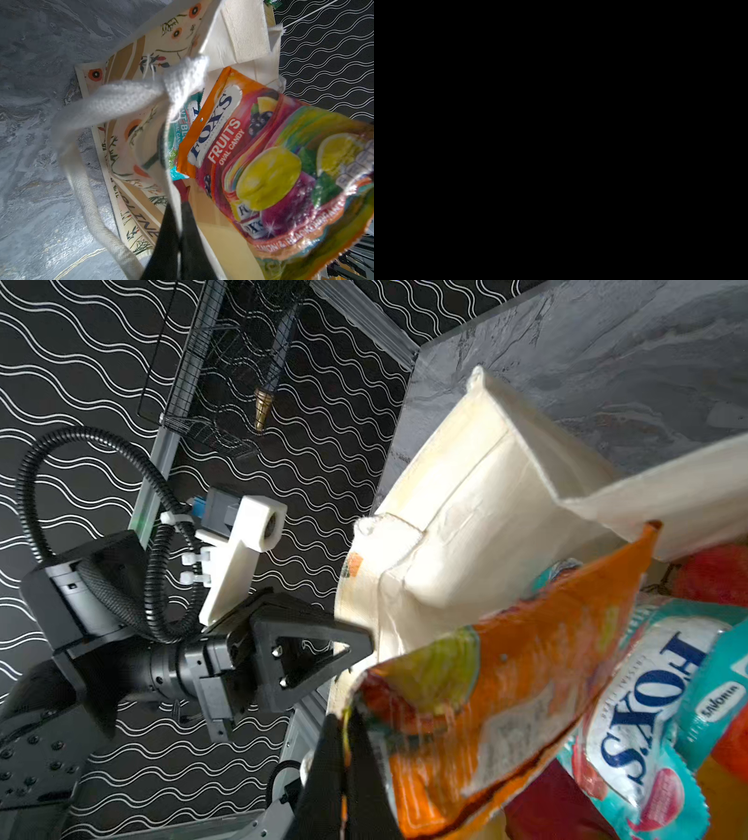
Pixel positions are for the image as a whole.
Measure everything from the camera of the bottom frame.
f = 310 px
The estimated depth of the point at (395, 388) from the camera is 74 centimeters.
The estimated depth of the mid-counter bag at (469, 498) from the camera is 18 centimeters.
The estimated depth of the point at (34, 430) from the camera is 37 centimeters.
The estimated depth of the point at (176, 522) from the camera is 20 centimeters.
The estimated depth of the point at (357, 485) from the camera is 72 centimeters.
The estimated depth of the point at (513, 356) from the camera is 49 centimeters.
